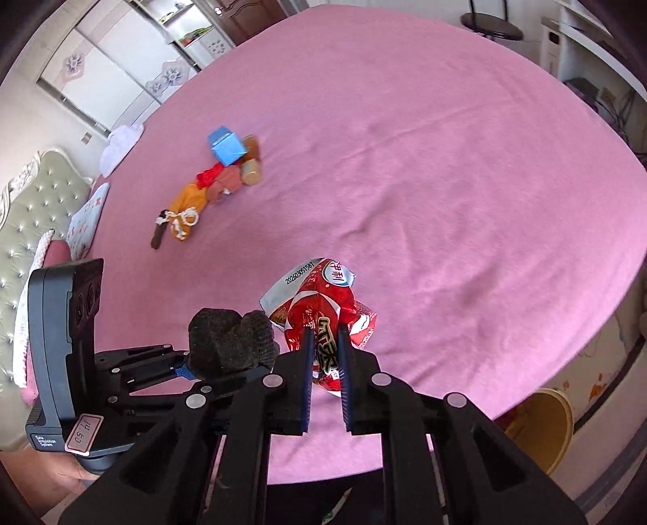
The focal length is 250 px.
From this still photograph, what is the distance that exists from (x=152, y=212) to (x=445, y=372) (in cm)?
73.6

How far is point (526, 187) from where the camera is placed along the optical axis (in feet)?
0.700

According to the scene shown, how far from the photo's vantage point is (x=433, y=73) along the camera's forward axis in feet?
1.078

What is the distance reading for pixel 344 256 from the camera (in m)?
0.292

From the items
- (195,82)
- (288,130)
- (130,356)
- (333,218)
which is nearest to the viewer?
(130,356)

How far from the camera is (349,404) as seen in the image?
0.239 ft

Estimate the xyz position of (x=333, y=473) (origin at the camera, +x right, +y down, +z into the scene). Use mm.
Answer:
(13, 230, 211)

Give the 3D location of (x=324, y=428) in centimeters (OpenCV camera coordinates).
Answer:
(0.3, 17.0, 22.9)

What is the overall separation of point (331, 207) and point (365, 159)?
0.090 m

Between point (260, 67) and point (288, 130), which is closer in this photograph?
point (288, 130)

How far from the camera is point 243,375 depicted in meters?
0.140

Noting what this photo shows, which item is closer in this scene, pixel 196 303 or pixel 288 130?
pixel 196 303

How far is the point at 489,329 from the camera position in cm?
19.9

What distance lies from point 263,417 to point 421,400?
51 mm

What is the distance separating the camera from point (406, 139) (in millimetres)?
307

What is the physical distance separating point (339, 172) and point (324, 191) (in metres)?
0.037

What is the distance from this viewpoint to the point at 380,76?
0.376 meters

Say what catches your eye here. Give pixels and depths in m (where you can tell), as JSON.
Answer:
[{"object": "blue box", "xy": [226, 146], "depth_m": 0.357}, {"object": "yellow bin", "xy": [542, 428]}, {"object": "padded headboard", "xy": [32, 194]}]
